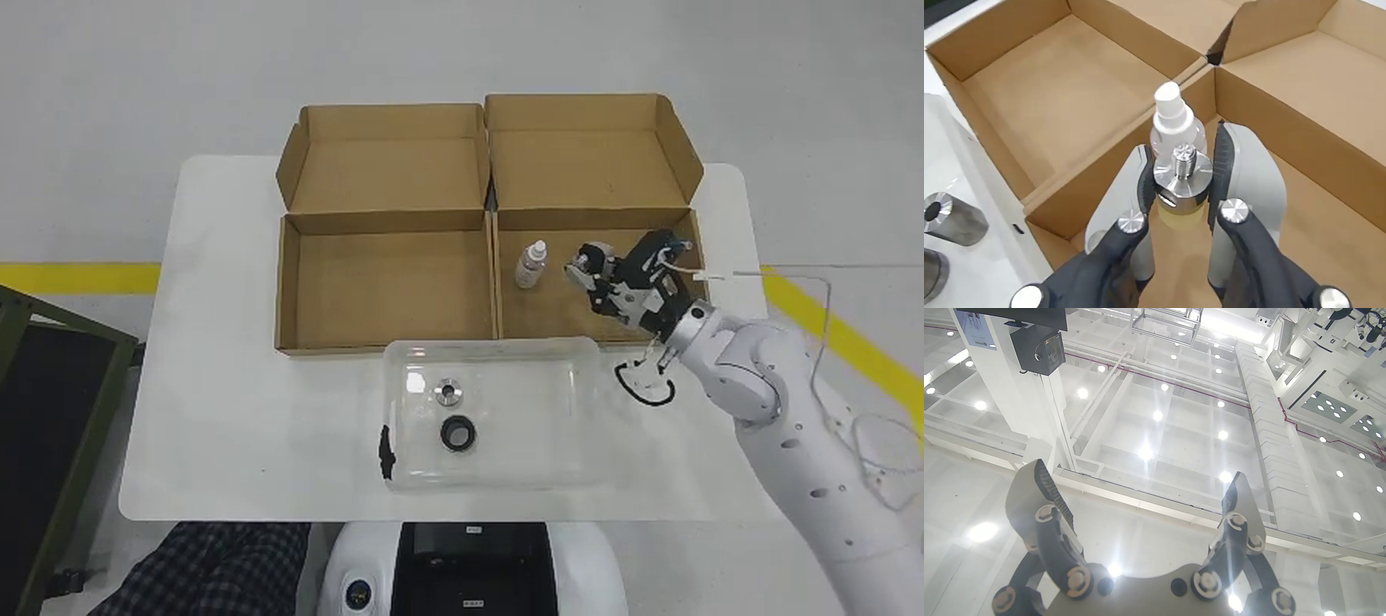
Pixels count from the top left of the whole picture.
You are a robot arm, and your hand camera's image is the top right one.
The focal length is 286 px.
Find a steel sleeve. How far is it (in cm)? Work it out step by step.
Location: (952, 219)
Opposite edges: (944, 240), (958, 198)
Size in the image = √((958 − 944)² + (240 − 198)²) = 44 px
True size ≈ 4.0 cm
Depth = focal length × true size ÷ size in the image = 286 × 4.0 ÷ 44 = 26.0 cm
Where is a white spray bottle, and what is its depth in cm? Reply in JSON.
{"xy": [1174, 123], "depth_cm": 17.4}
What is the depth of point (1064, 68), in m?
0.394
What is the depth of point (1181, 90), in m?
0.258
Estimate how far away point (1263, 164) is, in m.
0.103
